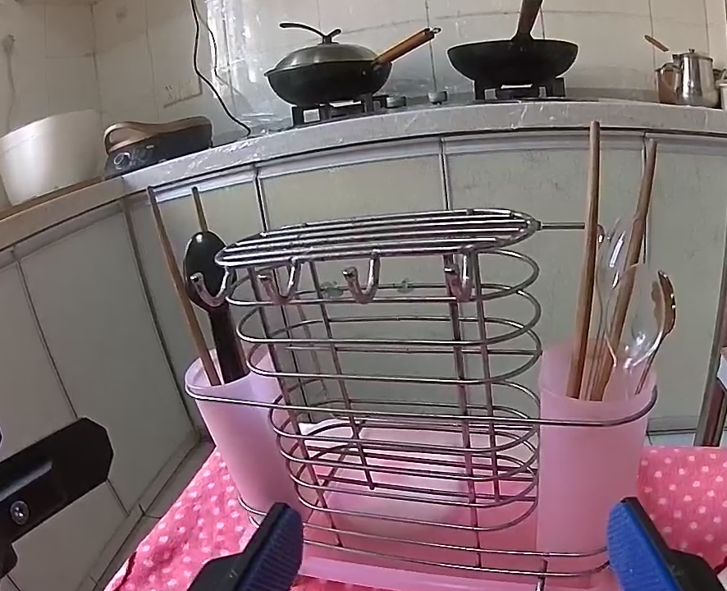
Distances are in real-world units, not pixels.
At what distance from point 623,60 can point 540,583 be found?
4.826 ft

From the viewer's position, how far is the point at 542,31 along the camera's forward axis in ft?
4.195

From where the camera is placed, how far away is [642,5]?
3.801 feet

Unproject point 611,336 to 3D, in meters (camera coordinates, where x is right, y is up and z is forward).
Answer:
(0.122, -0.018, 0.229)

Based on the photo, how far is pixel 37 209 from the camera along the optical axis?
0.869 m

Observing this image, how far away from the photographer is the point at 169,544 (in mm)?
375

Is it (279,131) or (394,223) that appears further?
(279,131)

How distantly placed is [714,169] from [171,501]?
4.763 feet

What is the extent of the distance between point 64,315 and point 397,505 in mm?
913

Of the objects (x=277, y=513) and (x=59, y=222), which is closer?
(x=277, y=513)

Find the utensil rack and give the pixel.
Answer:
[404, 406]

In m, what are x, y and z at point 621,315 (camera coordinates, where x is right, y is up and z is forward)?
(0.127, -0.007, 0.229)

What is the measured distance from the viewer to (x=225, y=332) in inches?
12.86

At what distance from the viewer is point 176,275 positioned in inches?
12.62

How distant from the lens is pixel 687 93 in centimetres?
97.0

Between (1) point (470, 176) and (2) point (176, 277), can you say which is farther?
(1) point (470, 176)

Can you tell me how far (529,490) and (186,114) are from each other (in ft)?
5.597

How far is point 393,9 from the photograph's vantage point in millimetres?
1366
